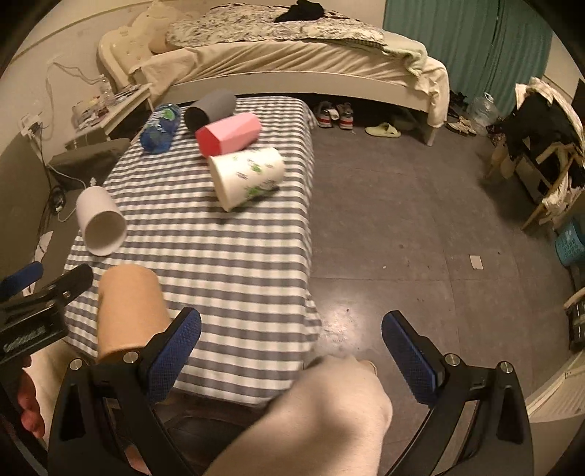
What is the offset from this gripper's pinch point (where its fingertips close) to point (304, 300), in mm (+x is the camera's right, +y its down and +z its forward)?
(11, 20, 100)

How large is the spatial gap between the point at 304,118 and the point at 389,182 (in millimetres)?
788

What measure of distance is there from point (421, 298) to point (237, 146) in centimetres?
79.9

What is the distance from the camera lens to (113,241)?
25.7 centimetres

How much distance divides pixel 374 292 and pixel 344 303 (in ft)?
0.401

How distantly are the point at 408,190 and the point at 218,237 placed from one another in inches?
41.64

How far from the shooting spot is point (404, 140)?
4.142ft

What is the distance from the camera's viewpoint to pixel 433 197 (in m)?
1.000

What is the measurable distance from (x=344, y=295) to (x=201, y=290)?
61.8cm

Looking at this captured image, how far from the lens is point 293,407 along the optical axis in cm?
16.0

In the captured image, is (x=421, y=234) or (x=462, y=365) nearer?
(x=462, y=365)

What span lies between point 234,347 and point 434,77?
4.943 ft

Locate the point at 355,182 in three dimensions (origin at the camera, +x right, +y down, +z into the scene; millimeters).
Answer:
(307, -311, 1041)

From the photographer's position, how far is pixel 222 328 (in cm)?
20.8

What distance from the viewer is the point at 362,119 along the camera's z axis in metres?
1.362

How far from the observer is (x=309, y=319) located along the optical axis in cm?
24.7

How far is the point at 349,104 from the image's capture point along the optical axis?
48.14 inches

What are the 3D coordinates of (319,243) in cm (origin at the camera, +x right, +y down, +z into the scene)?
(10.3, -0.9, 87.1)

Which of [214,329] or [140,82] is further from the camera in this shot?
[140,82]

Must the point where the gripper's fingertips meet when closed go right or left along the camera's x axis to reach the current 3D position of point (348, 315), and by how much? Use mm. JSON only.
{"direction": "right", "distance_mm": 191}

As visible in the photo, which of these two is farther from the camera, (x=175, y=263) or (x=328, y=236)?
(x=328, y=236)

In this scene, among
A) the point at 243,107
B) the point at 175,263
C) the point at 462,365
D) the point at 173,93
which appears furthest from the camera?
the point at 173,93

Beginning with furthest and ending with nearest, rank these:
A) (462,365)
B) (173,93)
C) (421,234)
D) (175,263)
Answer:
(173,93) > (421,234) > (175,263) > (462,365)

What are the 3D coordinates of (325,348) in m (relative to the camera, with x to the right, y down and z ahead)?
(0.108, 0.332, 0.675)

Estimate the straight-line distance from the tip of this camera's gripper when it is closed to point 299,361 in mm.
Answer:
98

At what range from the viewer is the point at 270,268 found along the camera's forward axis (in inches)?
9.52

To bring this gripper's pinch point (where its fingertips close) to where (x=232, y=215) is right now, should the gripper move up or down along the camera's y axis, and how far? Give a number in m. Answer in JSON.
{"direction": "up", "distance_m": 0.075}
